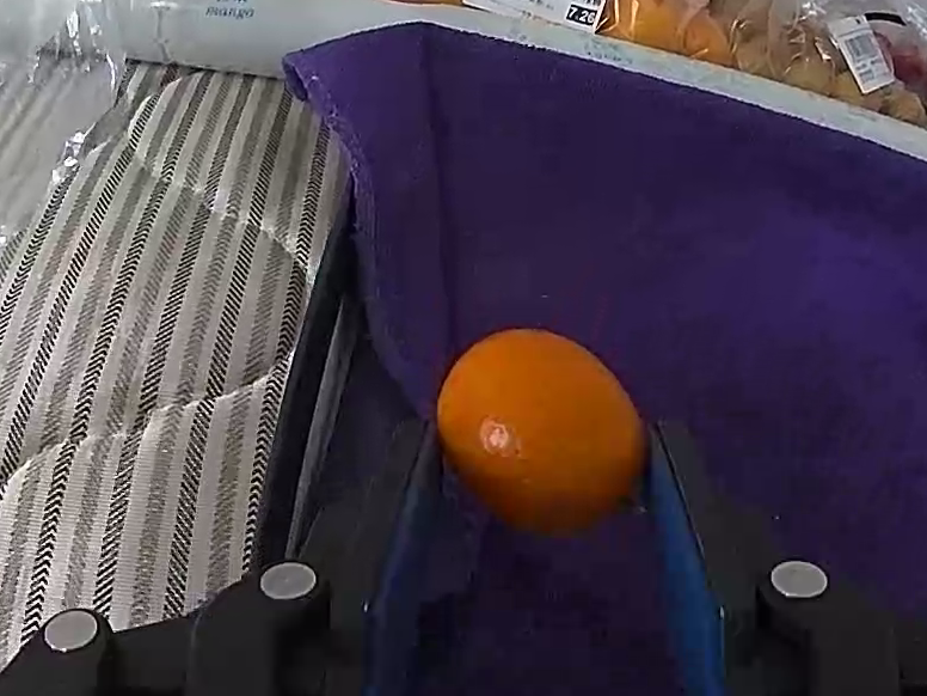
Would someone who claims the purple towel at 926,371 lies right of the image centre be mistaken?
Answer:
no
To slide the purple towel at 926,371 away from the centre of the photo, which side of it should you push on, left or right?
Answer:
left
